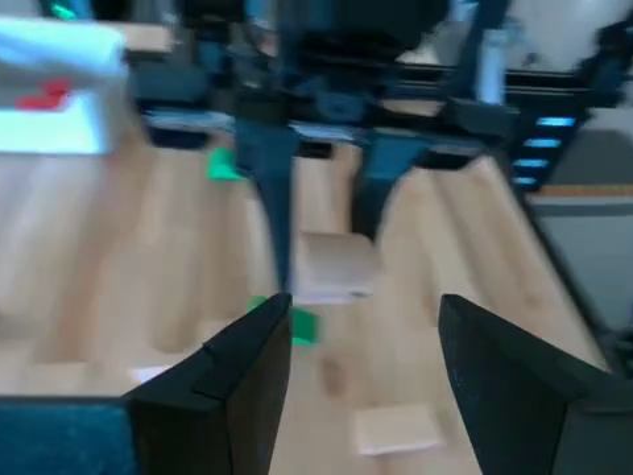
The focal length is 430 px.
Q1. If the photo were rotated 90 degrees counterclockwise, would the small green block at <220, 158> appear below or above the plain wooden block at <397, 428>?
A1. Below

Q2. To extend this photo's scene beyond the gripper, continuing away from the small green block at <220, 158>, should I add canvas on the left or right edge?
A2. Right

Q3. Would it be a mistake to say the small green block at <220, 158> is farther from the camera than the plain wooden block at <397, 428>?
A3. No

Q4. Treating the image as a 2D array with row 0 at the bottom, is the small green block at <220, 158> in a higher-numbered row than the plain wooden block at <397, 428>?
A4. Yes

